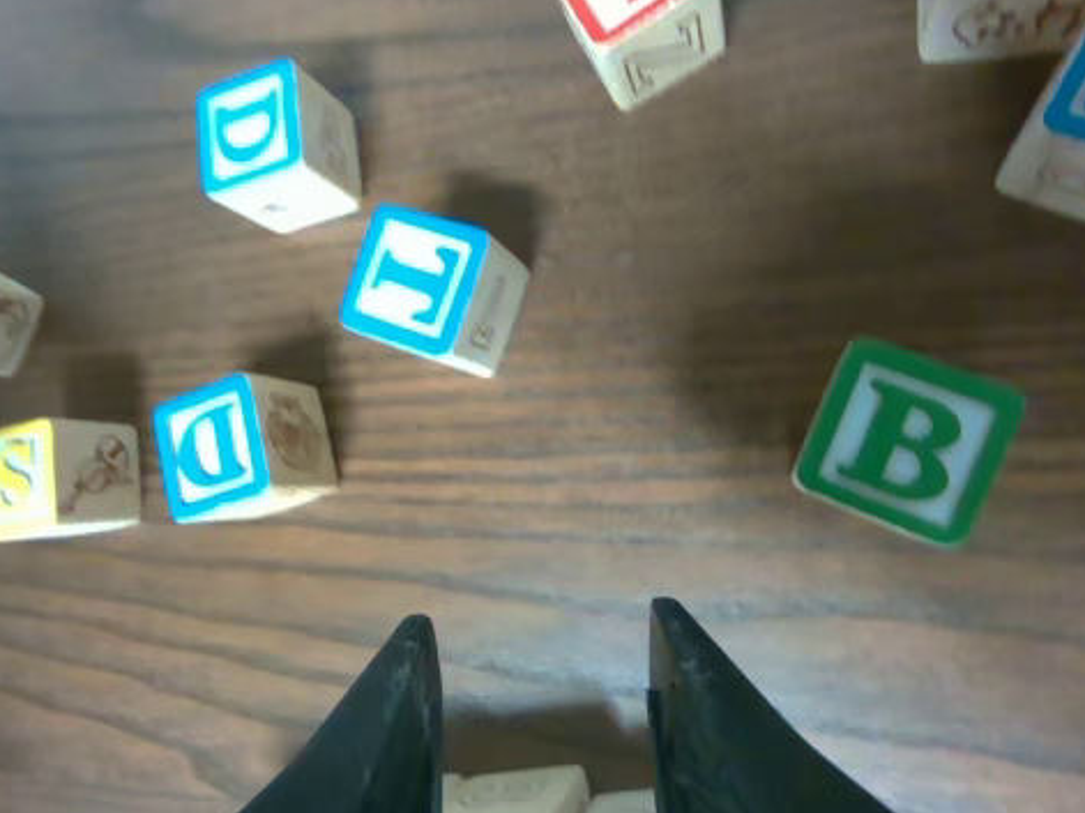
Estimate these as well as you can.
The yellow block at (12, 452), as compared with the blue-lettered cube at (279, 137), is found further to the left in the image.
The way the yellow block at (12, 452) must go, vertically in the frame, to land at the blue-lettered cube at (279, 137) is up.
